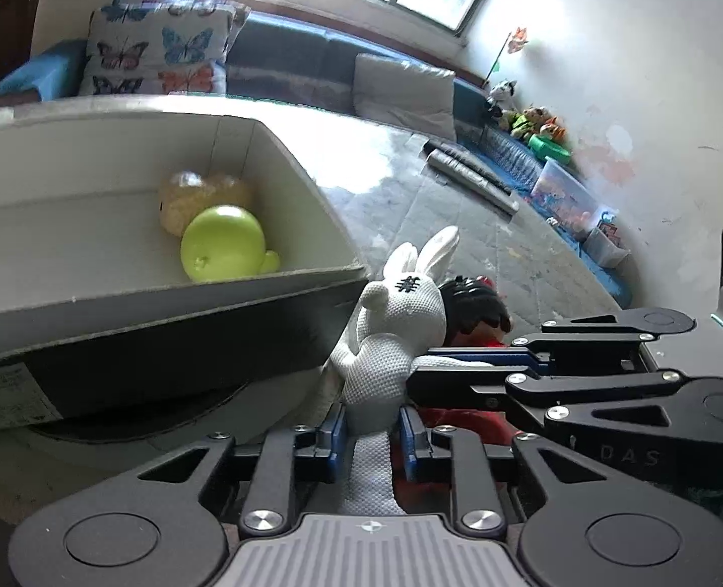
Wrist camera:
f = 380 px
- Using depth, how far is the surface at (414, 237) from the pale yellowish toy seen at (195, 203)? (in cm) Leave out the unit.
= 21.6
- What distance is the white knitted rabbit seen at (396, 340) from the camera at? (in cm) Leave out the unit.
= 18.2
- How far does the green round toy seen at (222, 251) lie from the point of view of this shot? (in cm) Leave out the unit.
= 19.3
